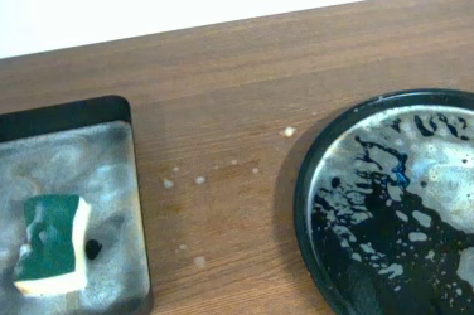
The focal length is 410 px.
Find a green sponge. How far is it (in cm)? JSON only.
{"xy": [49, 267], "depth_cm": 36.4}
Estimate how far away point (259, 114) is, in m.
0.519
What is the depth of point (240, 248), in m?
0.416
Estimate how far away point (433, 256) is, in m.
0.410
